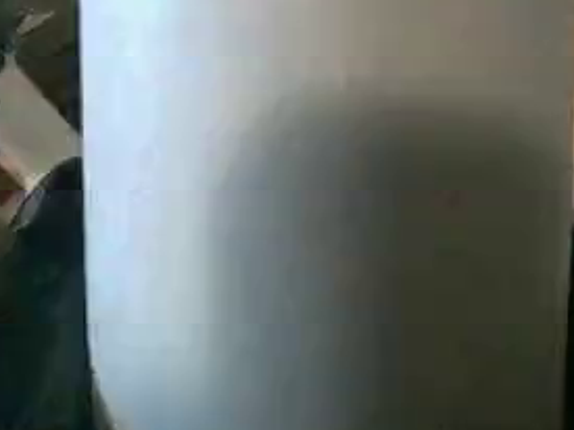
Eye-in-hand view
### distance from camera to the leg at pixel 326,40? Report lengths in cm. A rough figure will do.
6 centimeters

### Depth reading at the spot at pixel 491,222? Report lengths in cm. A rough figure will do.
7 centimeters

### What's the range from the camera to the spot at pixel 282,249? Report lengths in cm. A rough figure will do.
6 centimeters

